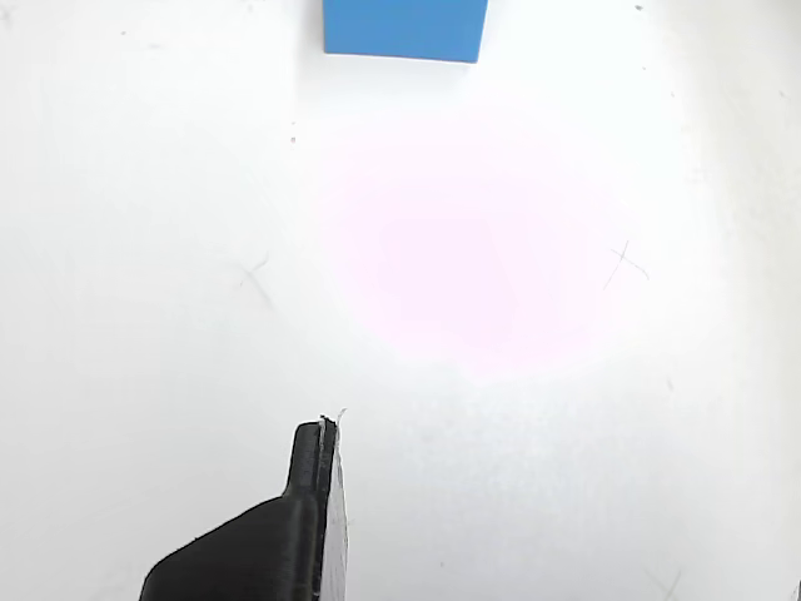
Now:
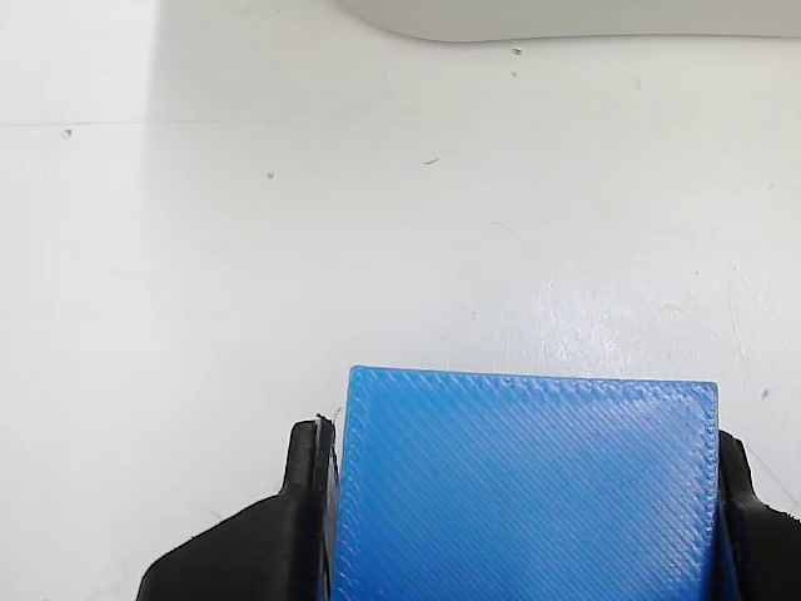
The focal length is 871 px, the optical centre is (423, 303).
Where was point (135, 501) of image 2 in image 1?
[186, 43]
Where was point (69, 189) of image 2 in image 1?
out of view
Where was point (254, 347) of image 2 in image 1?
out of view
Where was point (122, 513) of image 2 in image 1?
[176, 49]
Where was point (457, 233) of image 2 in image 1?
out of view
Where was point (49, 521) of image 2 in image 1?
[127, 57]
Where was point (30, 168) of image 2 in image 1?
out of view
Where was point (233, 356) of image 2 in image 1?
out of view
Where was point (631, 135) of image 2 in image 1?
out of view
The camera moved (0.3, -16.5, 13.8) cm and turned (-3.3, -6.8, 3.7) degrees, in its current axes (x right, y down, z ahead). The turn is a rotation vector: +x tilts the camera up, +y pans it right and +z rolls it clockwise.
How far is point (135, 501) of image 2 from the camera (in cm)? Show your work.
Match in image 1: (186, 43)
Lens distortion: too large to triangulate
Depth by eye ≈ 18.6 cm
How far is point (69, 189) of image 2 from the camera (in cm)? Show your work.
Match in image 1: out of view, so can't triangulate
Depth by eye ≈ 21.5 cm
